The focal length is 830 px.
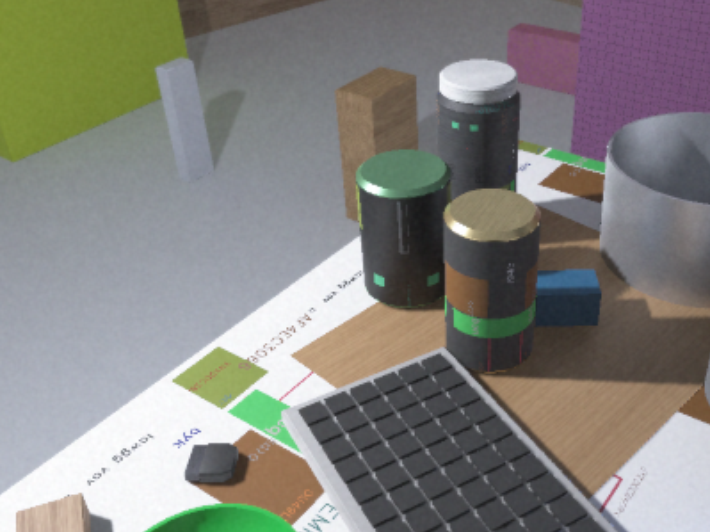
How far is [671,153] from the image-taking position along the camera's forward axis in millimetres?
743

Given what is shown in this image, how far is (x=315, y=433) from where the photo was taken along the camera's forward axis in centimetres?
54.3

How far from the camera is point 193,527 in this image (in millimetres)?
490

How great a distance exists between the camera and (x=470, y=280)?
0.555m

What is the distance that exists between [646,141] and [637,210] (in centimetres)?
12.7

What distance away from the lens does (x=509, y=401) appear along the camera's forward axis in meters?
0.576

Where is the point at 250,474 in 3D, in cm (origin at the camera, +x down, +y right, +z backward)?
(13.4, -6.7, -54.2)

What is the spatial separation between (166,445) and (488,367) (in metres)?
0.229

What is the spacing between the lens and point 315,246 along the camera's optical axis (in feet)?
7.949

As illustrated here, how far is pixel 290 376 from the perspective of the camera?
0.617 metres

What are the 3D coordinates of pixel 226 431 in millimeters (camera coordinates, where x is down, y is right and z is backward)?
(113, -87, -576)

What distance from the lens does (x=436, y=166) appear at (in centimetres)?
63.8

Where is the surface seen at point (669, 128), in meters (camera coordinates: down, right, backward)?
(-0.124, 0.285, -0.730)

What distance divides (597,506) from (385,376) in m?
0.169

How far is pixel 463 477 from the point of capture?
50.1 cm
